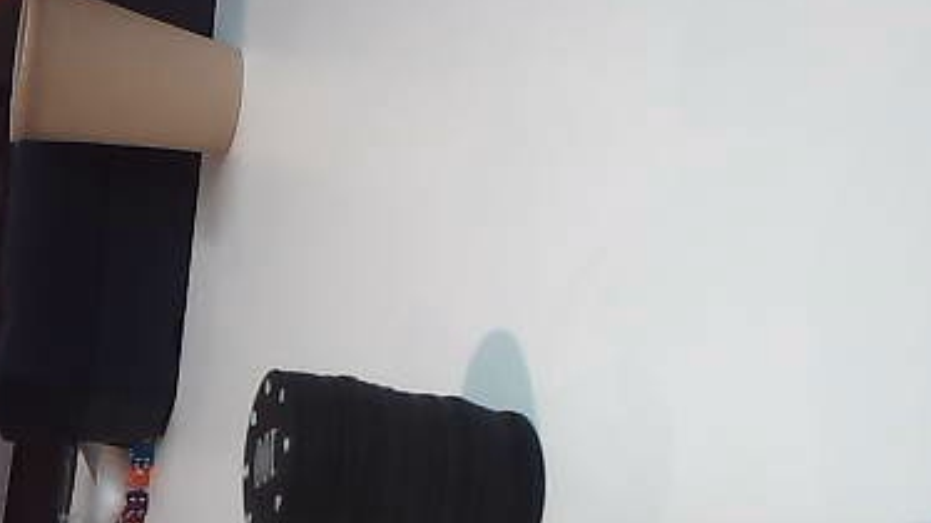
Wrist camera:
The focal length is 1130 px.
From the viewpoint of this photo, the tan cup at (105, 75) is 51.2 centimetres away.
The estimated width of the tan cup at (105, 75) is 6.0 centimetres.
